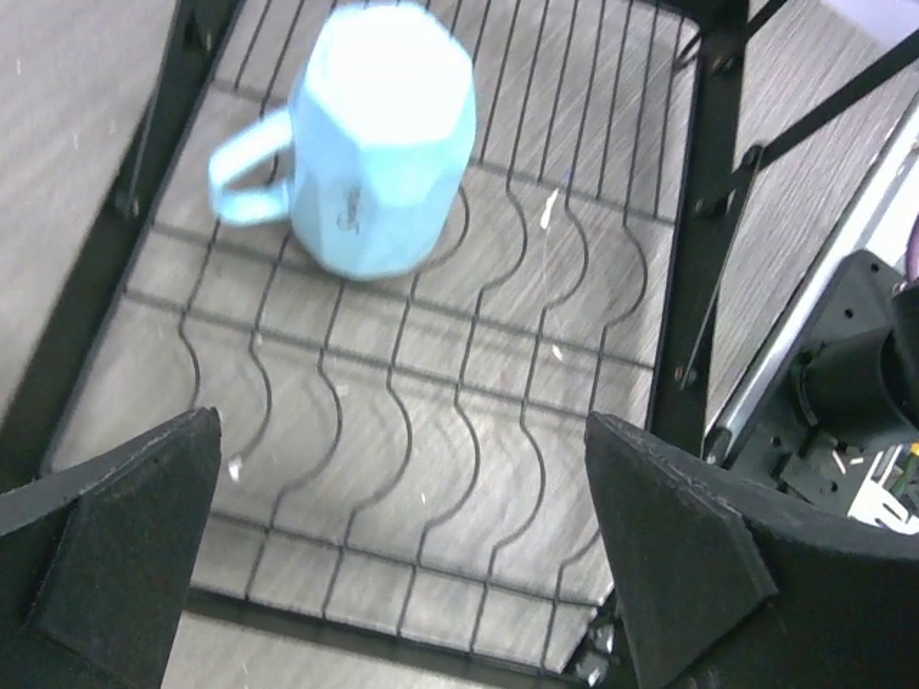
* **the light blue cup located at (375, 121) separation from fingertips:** 12.0 cm.
